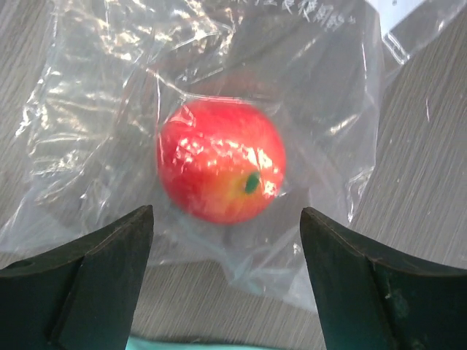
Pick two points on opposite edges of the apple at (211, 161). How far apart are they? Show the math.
Actual span ≈ 7.9 cm
Edge pixels: (157, 161), (285, 161)
Span in pixels = 285 - 157 = 128 px
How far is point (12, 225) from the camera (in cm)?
18.1
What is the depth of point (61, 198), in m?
0.189
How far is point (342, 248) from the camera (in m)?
0.093
